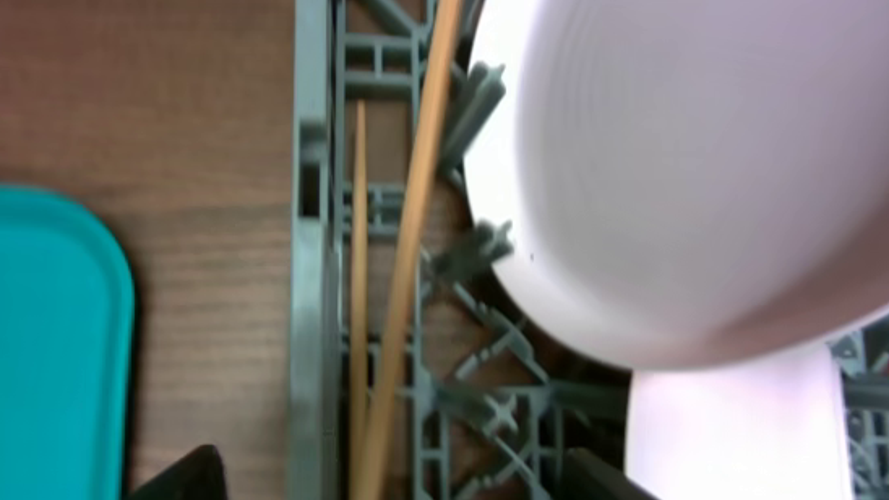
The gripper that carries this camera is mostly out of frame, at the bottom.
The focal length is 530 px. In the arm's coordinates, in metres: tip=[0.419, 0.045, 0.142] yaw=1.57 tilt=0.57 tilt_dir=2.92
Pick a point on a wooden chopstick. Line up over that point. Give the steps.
Wooden chopstick: pixel (370, 473)
Going straight down, the gripper lands at: (349, 406)
Gap right in the image: about 0.009 m
Gap up in the image: about -0.027 m
Image right, in the arm's axes = (cos(yaw), sin(yaw)) = (cos(1.57), sin(1.57)) = (0.001, 1.000)
Image up, in the arm's axes = (-sin(yaw), cos(yaw)) = (-1.000, 0.001)
Move = gap right * image right + gap up * image up = 0.009 * (0.001, 1.000) + (-0.027) * (-1.000, 0.001) = (0.027, 0.009) m
New position = tip + move = (0.419, 0.045) + (0.027, 0.009) = (0.446, 0.054) m
Distance to move = sqrt(0.027^2 + 0.009^2) = 0.028 m
Lined up before the move (within 0.02 m)? 0.028 >= 0.02, so no
